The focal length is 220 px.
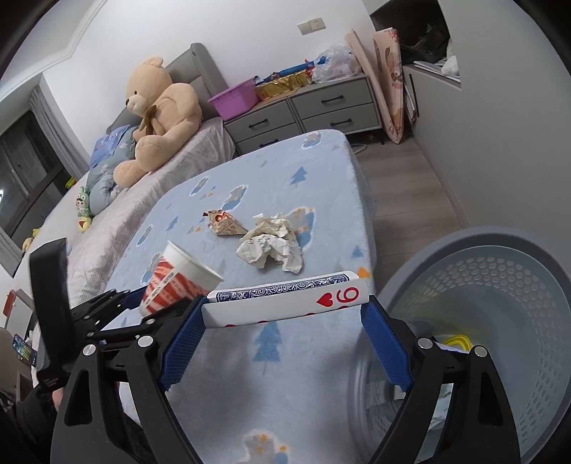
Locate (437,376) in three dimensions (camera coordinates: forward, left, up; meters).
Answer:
(0.048, -0.050, -0.045)

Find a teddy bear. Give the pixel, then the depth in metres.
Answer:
(161, 114), 1.079 metres

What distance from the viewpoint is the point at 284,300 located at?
101 mm

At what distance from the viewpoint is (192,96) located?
1.003 meters

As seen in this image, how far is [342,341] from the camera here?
18.3 cm

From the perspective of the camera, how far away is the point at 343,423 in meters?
0.129

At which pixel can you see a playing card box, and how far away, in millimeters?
[286,298], 102 millimeters

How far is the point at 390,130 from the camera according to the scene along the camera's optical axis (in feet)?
3.545

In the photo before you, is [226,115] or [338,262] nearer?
[338,262]

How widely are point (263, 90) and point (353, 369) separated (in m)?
1.535

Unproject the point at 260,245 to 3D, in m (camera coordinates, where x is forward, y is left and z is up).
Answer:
(0.265, 0.031, -0.007)

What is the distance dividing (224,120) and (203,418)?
146.9 centimetres

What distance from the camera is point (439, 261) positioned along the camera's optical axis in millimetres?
176

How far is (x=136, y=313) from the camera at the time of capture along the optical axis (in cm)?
33.6

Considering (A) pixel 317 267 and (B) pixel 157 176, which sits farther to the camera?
(B) pixel 157 176

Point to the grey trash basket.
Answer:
(500, 321)

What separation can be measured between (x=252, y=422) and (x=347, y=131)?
1.359 metres

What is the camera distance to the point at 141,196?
0.743m

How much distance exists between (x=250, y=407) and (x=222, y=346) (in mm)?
83

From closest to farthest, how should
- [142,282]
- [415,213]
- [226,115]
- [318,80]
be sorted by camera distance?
[142,282] → [415,213] → [318,80] → [226,115]
